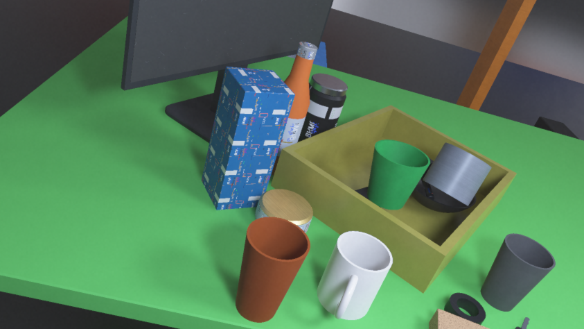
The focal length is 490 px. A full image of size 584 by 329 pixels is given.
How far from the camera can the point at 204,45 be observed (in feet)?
2.67

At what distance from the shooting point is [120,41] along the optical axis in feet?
3.83

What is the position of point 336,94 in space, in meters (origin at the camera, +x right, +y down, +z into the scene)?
(0.083, -0.130, 0.910)

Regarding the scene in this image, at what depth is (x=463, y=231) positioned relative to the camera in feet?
2.41

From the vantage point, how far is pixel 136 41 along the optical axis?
692mm

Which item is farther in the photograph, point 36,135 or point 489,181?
point 489,181

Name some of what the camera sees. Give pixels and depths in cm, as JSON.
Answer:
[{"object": "mug", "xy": [457, 173], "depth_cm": 80.7}, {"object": "can", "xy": [285, 207], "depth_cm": 73.0}, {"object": "box", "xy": [245, 137], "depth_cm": 67.9}]

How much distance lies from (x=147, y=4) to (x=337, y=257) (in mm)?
426

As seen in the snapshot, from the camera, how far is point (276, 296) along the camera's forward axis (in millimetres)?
556

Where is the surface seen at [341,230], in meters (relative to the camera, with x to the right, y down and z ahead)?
(0.077, 0.103, 0.766)

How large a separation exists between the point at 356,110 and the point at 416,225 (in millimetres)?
440

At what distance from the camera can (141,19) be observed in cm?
67.9

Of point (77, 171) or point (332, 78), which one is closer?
point (77, 171)

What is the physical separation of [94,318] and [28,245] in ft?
2.53

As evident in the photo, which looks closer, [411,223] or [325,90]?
[411,223]

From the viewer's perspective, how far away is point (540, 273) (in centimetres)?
66.8

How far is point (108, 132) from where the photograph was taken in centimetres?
83.1

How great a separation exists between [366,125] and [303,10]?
0.27m
